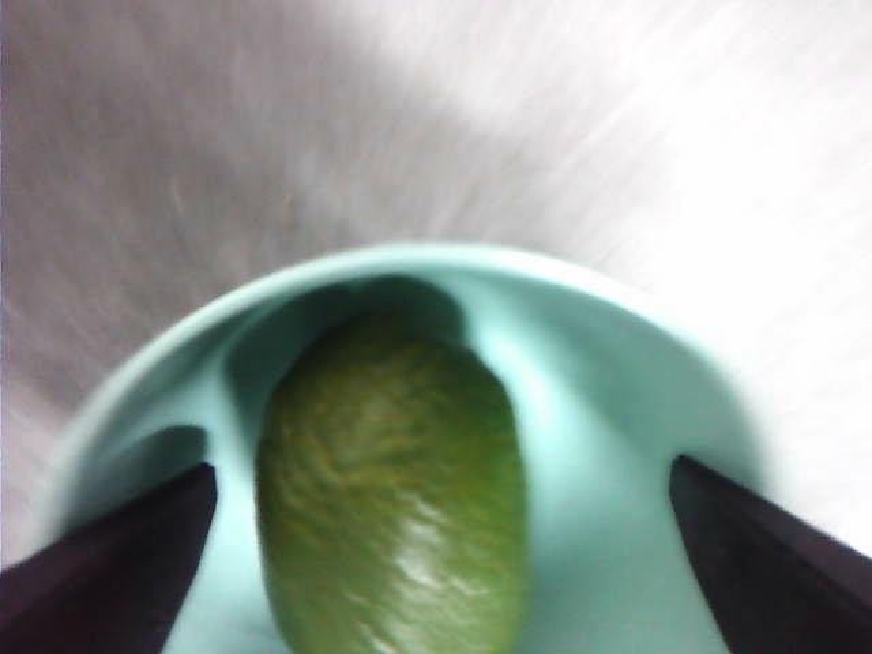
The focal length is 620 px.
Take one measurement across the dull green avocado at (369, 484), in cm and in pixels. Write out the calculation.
True size ≈ 5.0 cm
Opposite edges: (258, 484), (525, 484)
Size in the image = 525 - 258 = 267 px
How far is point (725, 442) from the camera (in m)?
0.14
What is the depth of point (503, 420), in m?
0.12
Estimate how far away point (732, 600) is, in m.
0.10
